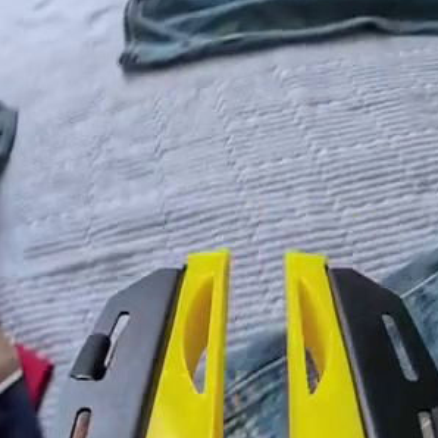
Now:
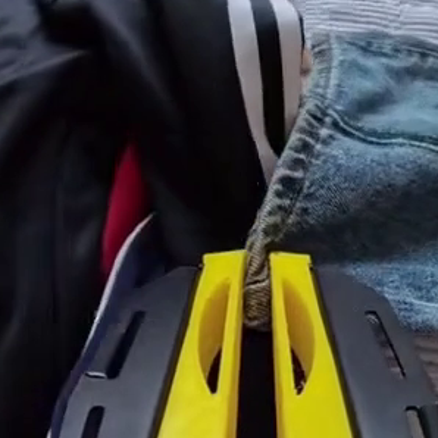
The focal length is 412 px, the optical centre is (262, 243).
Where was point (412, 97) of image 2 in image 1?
hidden
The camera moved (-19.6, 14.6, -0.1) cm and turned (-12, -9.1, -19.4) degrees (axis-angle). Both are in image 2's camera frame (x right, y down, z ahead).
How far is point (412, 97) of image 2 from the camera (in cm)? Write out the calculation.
Same point in image 1: hidden, so can't triangulate
Estimated depth ~ 29.9 cm
